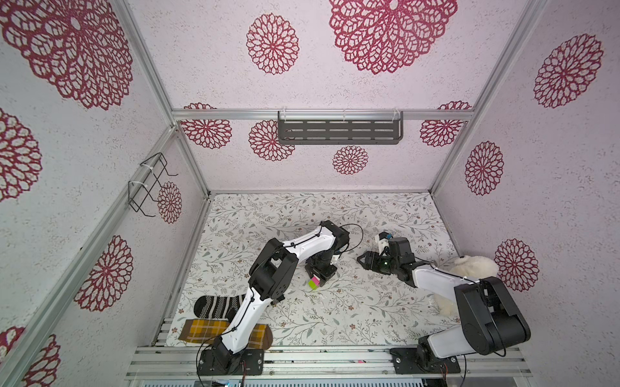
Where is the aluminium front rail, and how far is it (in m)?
(175, 363), 0.767 m
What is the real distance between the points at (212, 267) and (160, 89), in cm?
68.5
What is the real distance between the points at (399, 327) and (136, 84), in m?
1.184
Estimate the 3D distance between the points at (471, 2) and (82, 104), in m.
1.099
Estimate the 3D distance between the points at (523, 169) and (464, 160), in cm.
30.5
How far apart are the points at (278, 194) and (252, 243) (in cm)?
31.0
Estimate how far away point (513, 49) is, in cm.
77.0
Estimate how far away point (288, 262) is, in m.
0.567
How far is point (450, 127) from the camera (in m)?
1.013
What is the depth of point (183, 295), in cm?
90.0
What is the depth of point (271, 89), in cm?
88.8
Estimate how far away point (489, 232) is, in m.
0.910
